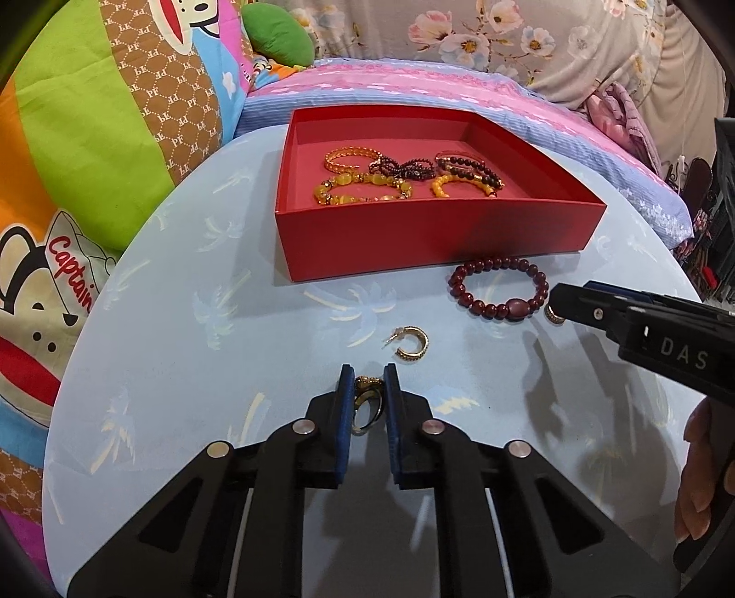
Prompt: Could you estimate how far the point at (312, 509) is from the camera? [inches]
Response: 3.5 inches

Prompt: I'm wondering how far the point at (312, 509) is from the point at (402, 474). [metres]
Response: 0.055 metres

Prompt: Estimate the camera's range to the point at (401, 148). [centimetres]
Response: 29.7 centimetres

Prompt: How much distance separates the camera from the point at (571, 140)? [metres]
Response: 0.397 metres

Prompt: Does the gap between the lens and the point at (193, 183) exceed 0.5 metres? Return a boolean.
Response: false

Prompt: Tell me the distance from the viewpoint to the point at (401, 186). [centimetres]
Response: 22.6 centimetres

